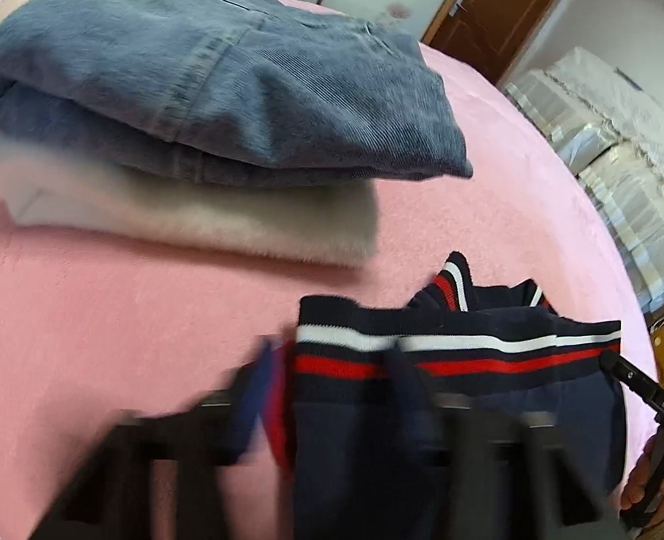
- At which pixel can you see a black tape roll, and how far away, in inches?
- Not visible.
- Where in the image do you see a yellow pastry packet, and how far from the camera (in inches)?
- Yellow pastry packet not found.
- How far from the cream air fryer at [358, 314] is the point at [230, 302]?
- Not in the image.
